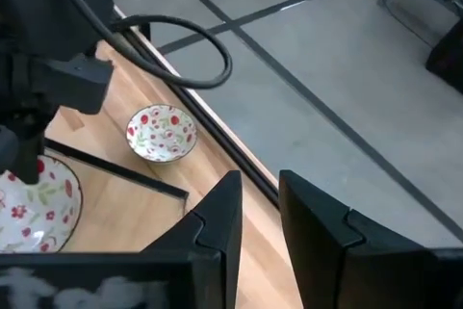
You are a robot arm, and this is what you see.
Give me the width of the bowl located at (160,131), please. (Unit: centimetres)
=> Close to 12.2cm.
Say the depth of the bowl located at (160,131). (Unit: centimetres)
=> Looks like 59.8cm.
